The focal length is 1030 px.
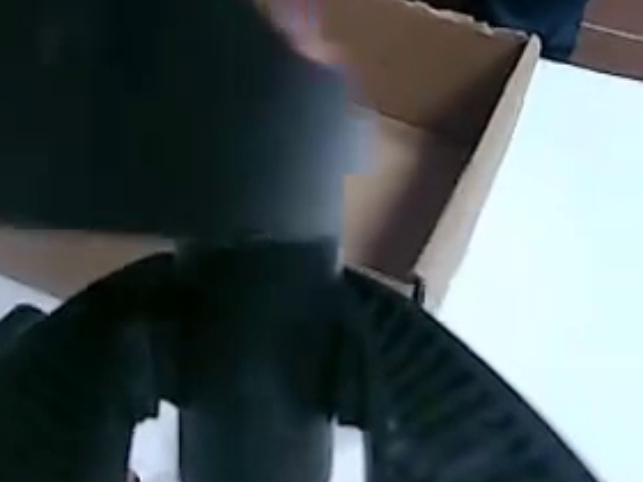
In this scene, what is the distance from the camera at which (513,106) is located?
35.6cm

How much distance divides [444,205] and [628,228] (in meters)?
0.068

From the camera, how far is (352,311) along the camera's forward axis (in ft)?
0.423

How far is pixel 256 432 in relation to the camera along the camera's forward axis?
0.133 meters

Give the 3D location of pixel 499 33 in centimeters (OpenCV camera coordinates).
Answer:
(6.4, -7.5, 37.1)

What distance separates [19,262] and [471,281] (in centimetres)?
14.3

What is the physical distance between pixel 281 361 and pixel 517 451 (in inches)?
1.45

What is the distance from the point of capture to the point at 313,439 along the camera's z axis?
13.7cm

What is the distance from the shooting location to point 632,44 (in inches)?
46.50

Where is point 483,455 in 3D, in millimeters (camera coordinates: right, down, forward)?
(15, 20, 100)

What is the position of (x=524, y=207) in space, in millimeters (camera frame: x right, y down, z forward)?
(74, -12, 378)

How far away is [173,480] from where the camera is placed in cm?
26.5

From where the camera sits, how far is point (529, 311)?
13.20 inches

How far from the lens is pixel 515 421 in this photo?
10.5 centimetres

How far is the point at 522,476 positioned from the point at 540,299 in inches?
9.79

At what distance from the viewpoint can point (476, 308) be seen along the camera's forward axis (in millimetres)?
332

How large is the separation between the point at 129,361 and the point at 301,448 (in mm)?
30
